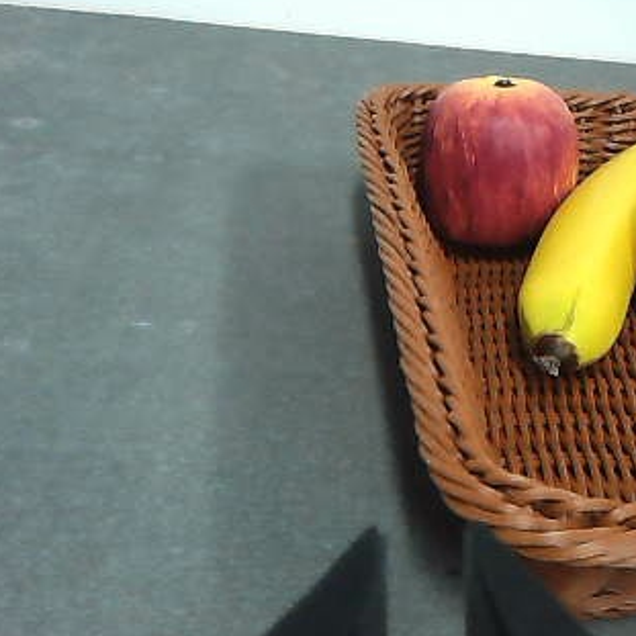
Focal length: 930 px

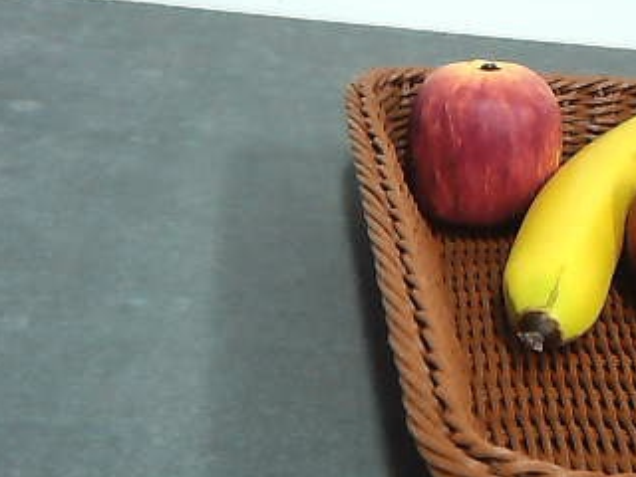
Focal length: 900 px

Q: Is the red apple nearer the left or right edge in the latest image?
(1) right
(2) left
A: 1
